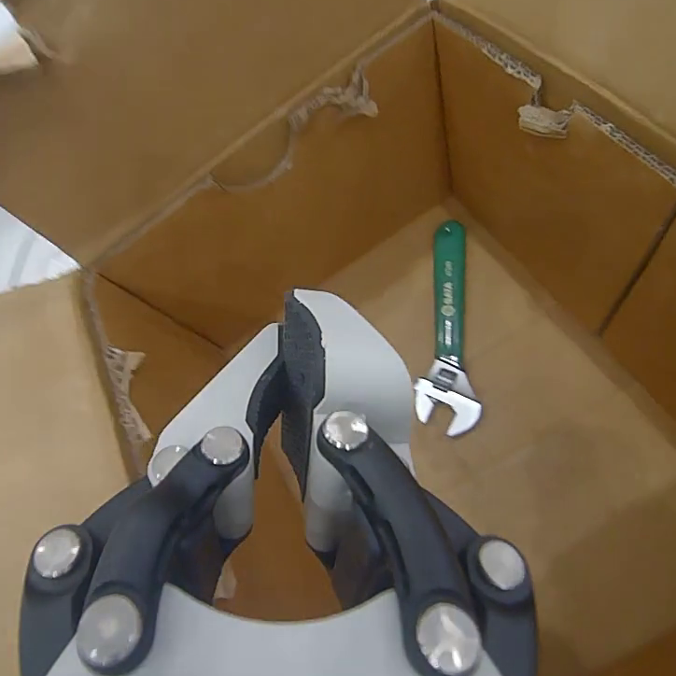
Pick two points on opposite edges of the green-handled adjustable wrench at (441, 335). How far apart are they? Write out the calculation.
Actual size ≈ 13.7 cm
Edges: (433, 243), (451, 435)
Apparent size = √((451 - 433)² + (435 - 243)²) = 193 px
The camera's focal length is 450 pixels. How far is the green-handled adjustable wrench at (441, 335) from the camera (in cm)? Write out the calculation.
Depth = focal length · actual size / apparent size = 450 · 13.7 / 193 = 31.9 cm
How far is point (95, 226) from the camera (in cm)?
24.1
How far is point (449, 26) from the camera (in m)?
0.210
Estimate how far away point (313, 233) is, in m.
0.303
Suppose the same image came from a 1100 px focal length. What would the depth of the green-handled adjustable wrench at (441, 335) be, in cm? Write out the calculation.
Depth = focal length · actual size / apparent size = 1100 · 13.7 / 193 = 78.1 cm
